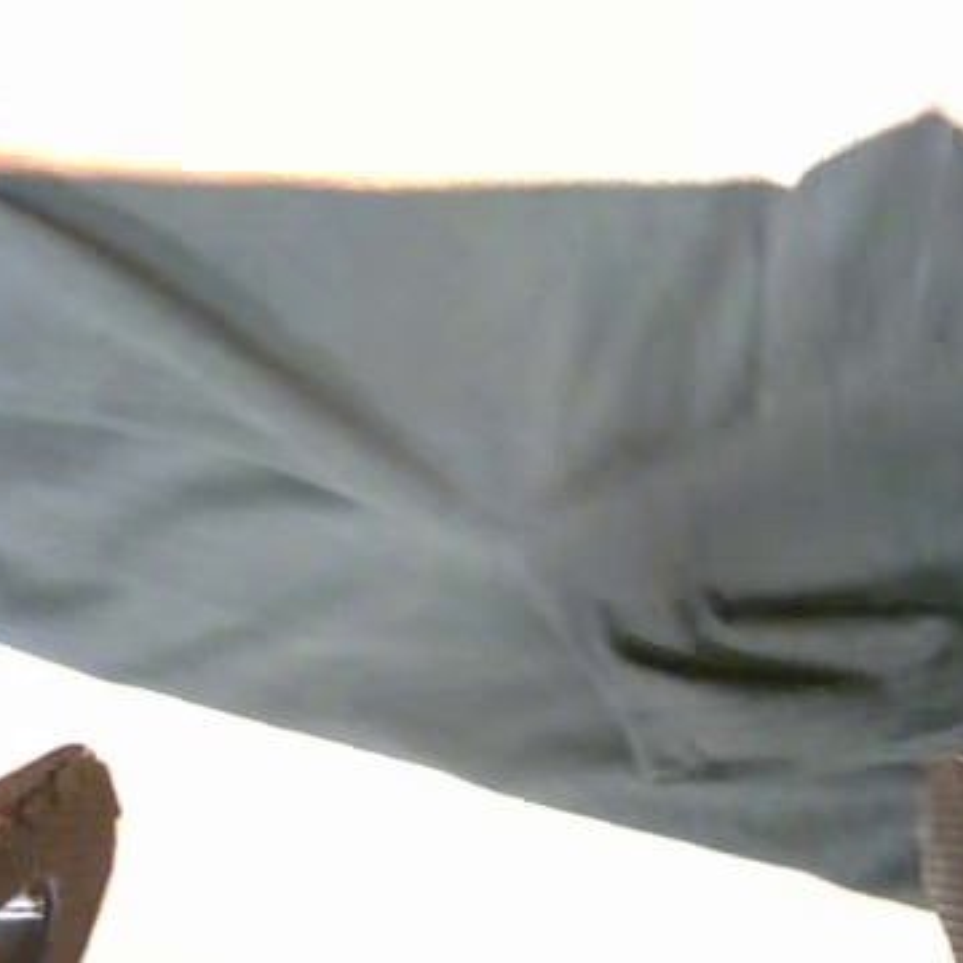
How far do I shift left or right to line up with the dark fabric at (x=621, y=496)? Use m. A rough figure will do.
Should be 0.03 m to the right.
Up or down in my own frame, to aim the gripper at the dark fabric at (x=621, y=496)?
Move down.
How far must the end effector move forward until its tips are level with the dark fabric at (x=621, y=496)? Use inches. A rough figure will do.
Approx. 8 in.
